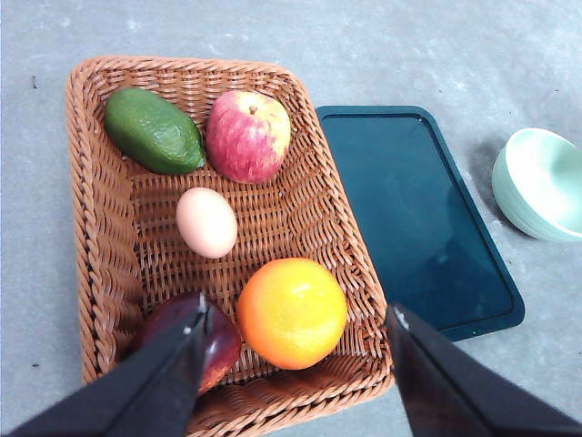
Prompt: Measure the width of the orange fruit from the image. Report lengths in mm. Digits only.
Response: 74

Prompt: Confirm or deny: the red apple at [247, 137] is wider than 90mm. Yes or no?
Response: no

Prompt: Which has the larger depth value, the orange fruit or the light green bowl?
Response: light green bowl

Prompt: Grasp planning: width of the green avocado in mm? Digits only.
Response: 54

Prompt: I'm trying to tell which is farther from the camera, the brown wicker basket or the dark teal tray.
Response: dark teal tray

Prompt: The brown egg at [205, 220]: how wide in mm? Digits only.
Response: 44

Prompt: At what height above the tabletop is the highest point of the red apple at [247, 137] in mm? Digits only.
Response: 83

